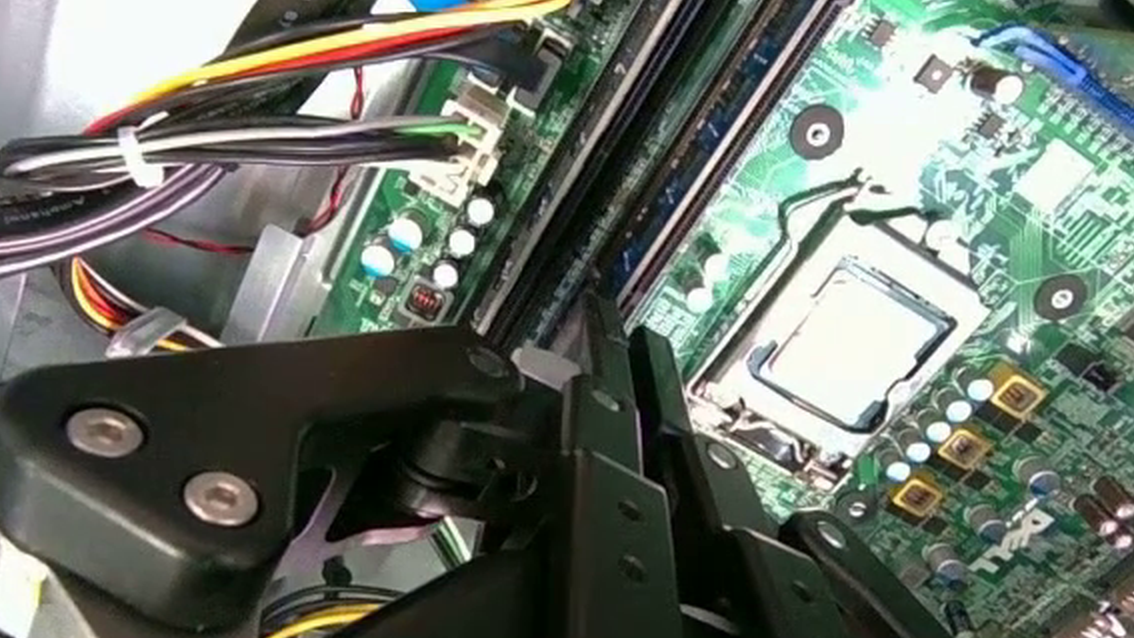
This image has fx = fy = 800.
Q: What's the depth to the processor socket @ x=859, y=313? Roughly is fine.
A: Around 19 centimeters
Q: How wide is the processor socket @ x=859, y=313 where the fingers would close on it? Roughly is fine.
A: Around 7 centimeters
